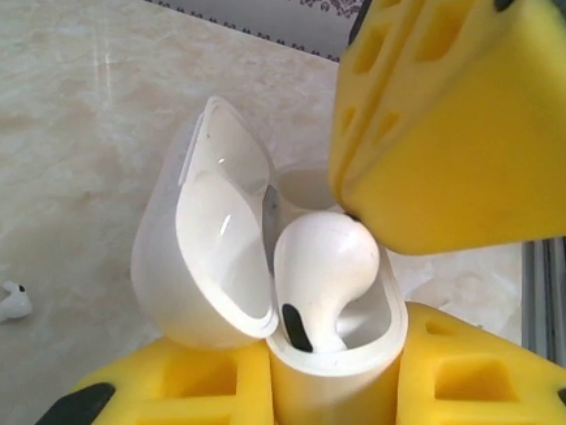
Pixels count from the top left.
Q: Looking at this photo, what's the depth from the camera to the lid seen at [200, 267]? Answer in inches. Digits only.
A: 2.4
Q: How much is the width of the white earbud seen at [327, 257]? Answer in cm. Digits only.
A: 1.4
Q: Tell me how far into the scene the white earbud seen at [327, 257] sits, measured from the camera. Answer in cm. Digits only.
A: 7.1
